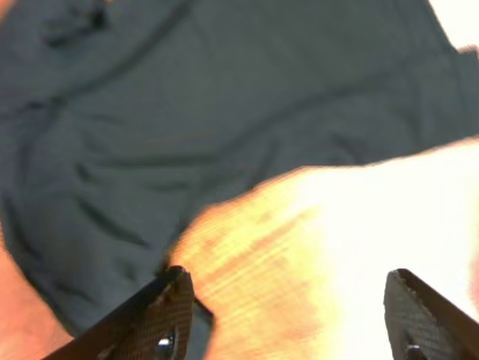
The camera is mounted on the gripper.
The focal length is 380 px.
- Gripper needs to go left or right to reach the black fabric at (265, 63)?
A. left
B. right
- A. left
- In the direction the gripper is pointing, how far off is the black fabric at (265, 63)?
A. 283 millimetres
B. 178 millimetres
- A. 283 millimetres
